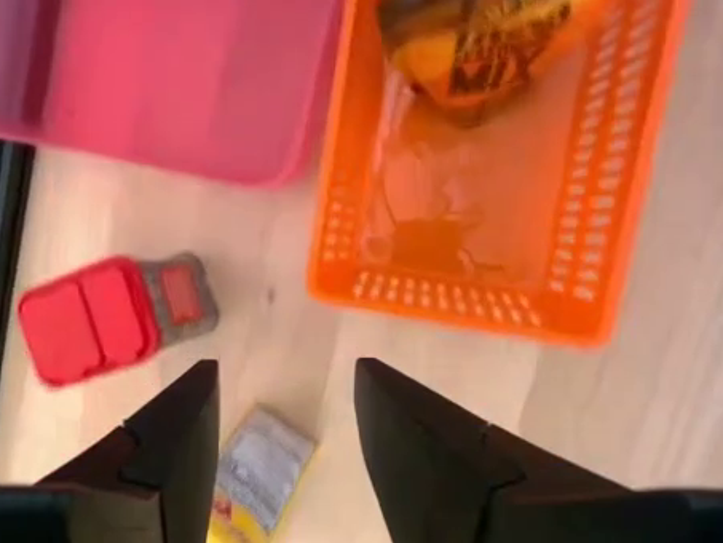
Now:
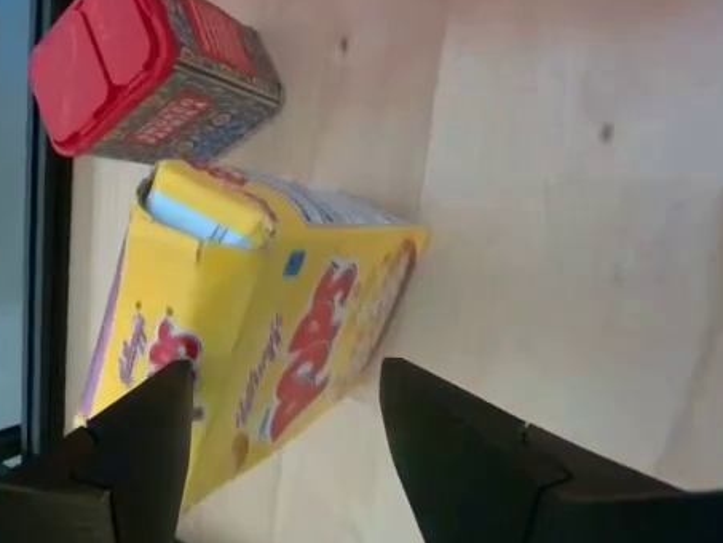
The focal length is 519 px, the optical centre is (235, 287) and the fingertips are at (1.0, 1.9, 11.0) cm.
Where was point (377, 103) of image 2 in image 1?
[291, 346]
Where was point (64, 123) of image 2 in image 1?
[54, 369]
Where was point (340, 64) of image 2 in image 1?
[267, 309]
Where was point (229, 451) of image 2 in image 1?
out of view
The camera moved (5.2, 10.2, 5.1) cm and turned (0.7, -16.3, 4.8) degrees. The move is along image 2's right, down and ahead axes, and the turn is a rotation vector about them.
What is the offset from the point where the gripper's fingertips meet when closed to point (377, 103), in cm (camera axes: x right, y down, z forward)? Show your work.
Same point in image 1: (291, 346)
Lens distortion: small
With the camera's turn undone = (291, 346) rotated by (-0.7, 16.3, -4.8) degrees = (455, 345)
Disparity in y = 345 − 103 = 242 px
Pixels from centre = 345 − 287 = 58 px
Depth = (focal length × move down − pixels from centre × move ahead) / disparity = (519 × 10.2 − 58 × 5.1) / 242 = (5293.8 − 295.8) / 242 = 4998 / 242 = 20.7 cm
Right of the camera = (x − centre x) × depth / focal length = (377 − 235) × 20.7 / 519 = 5.7 cm
Down from the camera = (y − centre y) × depth / focal length = (103 − 287) × 20.7 / 519 = -7.3 cm
Offset = (right, down, depth) − fingertips = (5.7, -7.3, 20.7) − (1.0, 1.9, 11.0) = (4.7, -9.2, 9.7) cm
Would closing now pinch that exact spot? no
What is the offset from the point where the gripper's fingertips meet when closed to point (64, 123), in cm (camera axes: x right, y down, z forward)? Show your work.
Same point in image 1: (54, 369)
Lens distortion: small
With the camera's turn undone = (54, 369) rotated by (-0.7, 16.3, -4.8) degrees = (215, 379)
Disparity in y = 379 − 123 = 256 px
Pixels from centre = 379 − 287 = 92 px
Depth = (focal length × move down − pixels from centre × move ahead) / disparity = (519 × 10.2 − 92 × 5.1) / 256 = (5293.8 − 469.2) / 256 = 4824.6 / 256 = 18.8 cm
Right of the camera = (x − centre x) × depth / focal length = (64 − 235) × 18.8 / 519 = -6.2 cm
Down from the camera = (y − centre y) × depth / focal length = (123 − 287) × 18.8 / 519 = -5.9 cm
Offset = (right, down, depth) − fingertips = (-6.2, -5.9, 18.8) − (1.0, 1.9, 11.0) = (-7.2, -7.8, 7.8) cm
Would closing now pinch that exact spot? no
